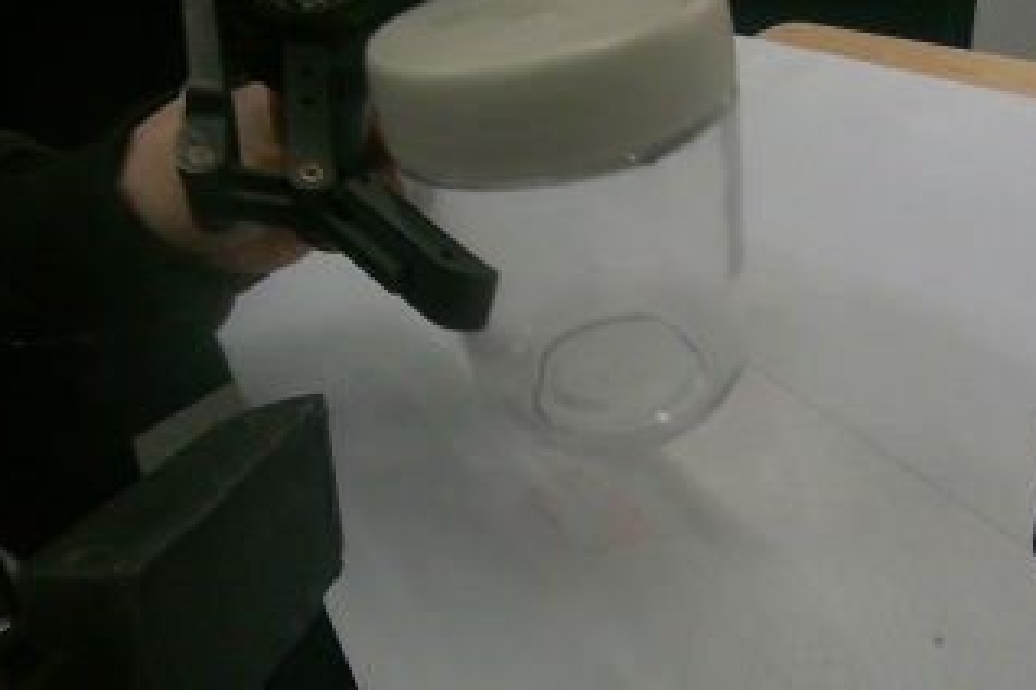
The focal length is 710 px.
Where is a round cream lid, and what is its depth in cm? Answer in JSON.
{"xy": [542, 82], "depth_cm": 12.8}
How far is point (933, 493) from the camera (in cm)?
25.3
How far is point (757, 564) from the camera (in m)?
0.246
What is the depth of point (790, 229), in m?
0.399
